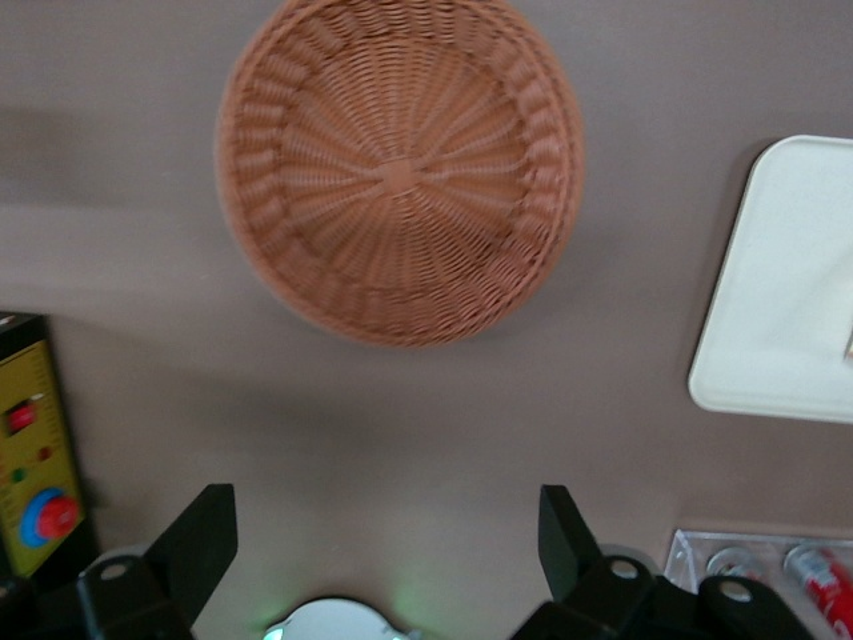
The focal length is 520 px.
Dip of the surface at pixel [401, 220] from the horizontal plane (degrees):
1
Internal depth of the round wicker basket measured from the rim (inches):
1.9
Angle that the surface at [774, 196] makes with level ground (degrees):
1
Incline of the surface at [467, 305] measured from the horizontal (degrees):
57
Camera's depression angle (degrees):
69
